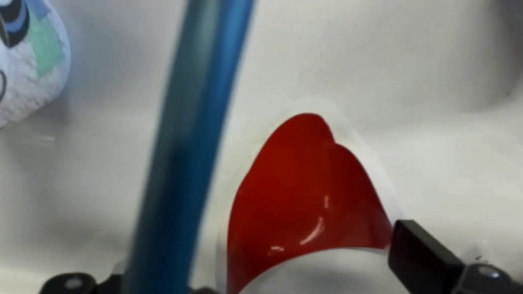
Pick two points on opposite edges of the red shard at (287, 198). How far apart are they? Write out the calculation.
Physical span ≈ 7.1 cm
Opposite edges: (229, 218), (366, 173)
Apparent span = √((366 - 229)² + (218 - 173)²) = 144 px
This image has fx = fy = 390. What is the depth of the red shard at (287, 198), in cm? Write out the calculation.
Distance from the camera = focal length · physical span / apparent span = 390 · 7.1 / 144 = 19.2 cm
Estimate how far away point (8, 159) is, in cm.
21.2
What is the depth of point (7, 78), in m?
0.131
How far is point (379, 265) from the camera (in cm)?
20.7
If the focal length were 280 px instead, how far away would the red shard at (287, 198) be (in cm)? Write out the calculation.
Distance from the camera = focal length · physical span / apparent span = 280 · 7.1 / 144 = 13.8 cm
